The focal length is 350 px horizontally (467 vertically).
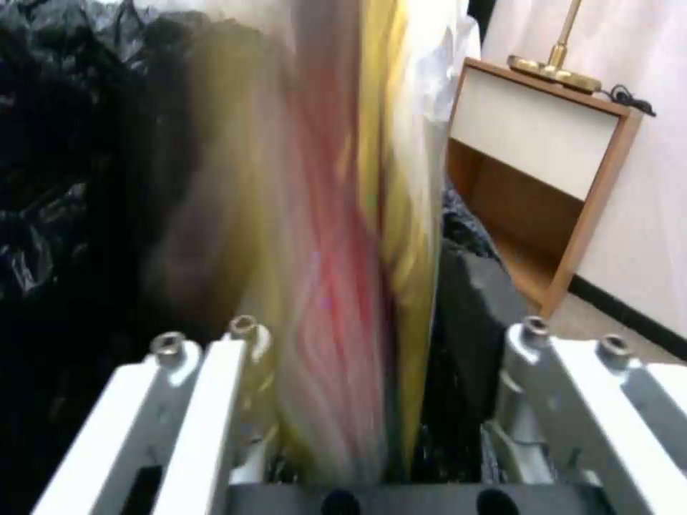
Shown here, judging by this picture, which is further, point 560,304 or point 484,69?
point 560,304

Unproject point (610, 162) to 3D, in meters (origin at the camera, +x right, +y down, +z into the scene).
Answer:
(0.604, -0.161, 0.792)

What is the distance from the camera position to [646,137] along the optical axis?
3.172 feet

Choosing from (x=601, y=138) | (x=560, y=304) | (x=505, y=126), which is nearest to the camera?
(x=601, y=138)

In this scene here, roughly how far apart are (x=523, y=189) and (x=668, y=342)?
1.654ft

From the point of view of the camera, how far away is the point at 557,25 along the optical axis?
1.070 metres

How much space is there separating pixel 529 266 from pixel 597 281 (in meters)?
0.258

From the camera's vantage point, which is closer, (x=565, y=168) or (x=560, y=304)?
(x=565, y=168)

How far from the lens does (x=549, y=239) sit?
1117 mm

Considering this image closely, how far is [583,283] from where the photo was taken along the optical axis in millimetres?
1102

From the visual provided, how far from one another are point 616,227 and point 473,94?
1.778ft

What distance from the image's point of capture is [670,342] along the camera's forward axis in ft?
3.211

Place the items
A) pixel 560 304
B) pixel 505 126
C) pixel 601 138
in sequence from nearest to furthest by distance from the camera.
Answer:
pixel 601 138
pixel 505 126
pixel 560 304

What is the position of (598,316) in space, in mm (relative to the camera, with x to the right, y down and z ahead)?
(767, 135, 1050)

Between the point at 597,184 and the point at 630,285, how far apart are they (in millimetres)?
404

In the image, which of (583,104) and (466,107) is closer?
(583,104)

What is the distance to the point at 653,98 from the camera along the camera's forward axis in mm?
949

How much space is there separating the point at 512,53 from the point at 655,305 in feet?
2.355

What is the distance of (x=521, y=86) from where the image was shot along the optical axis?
33.57 inches

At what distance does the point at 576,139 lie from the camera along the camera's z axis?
0.795 metres

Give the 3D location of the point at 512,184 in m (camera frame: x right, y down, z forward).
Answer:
(0.568, -0.185, 1.183)

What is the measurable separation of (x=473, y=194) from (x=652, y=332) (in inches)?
23.59

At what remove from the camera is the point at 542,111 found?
32.68 inches
